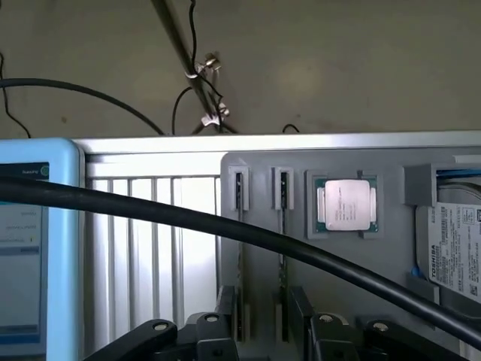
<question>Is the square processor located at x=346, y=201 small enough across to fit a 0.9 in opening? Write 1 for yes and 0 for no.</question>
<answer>0</answer>
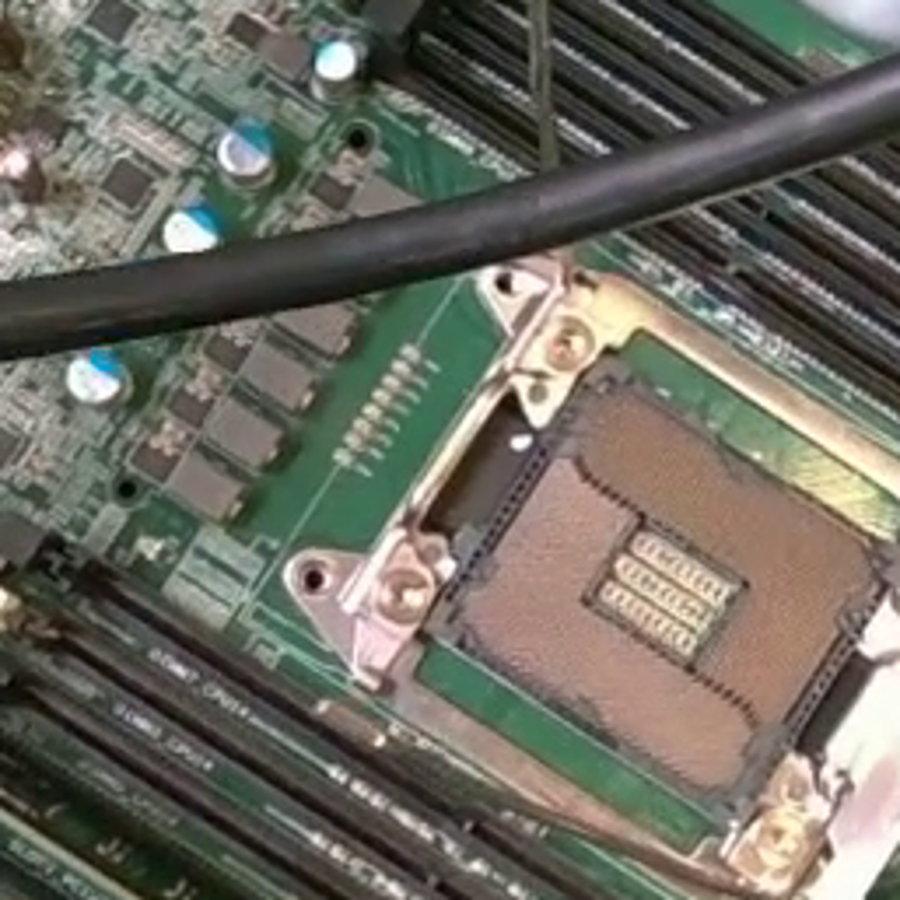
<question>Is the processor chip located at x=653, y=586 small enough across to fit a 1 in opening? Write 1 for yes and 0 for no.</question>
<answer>0</answer>
